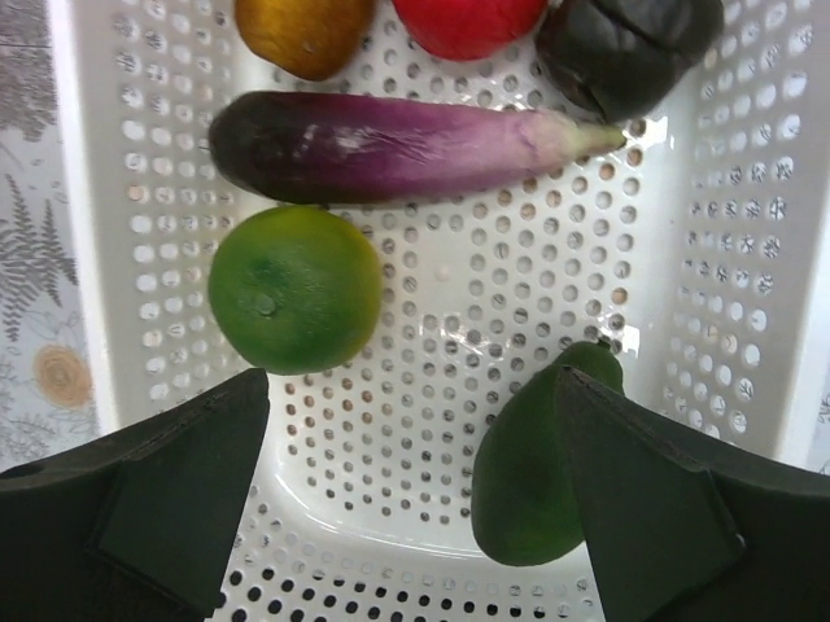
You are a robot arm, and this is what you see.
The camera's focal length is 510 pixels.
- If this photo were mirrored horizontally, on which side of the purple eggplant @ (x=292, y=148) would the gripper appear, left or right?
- left
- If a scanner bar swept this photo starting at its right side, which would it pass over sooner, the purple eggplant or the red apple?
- the red apple
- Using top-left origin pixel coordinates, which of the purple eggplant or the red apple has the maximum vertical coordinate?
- the purple eggplant
